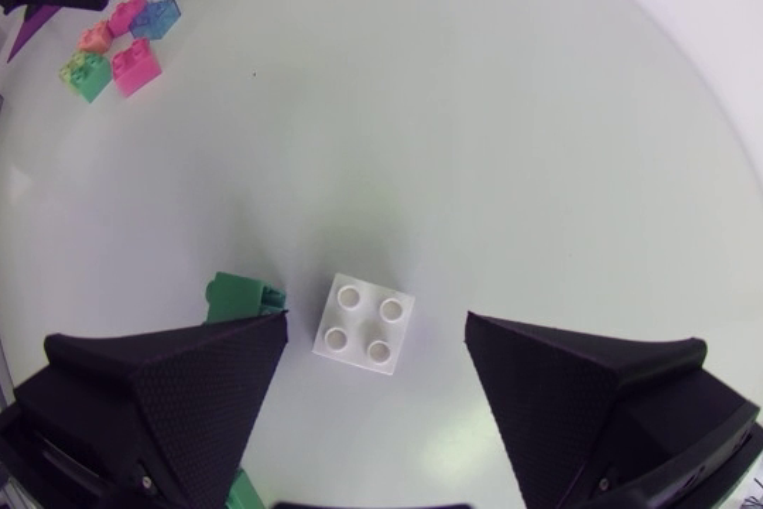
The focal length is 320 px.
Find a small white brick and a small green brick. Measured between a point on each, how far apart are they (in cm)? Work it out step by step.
Small white brick: pixel (366, 324), depth: about 11.5 cm
Small green brick: pixel (240, 299), depth: about 10.1 cm
Difference across the image: about 4.4 cm
Depth difference = 11.5 - 10.1 = 1.4 cm
Total distance = sqrt(difference across the image^2 + depth difference^2) = sqrt(4.4^2 + 1.4^2) = 4.6 cm
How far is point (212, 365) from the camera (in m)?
0.064
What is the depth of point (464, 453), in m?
0.121
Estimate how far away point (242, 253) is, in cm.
13.6
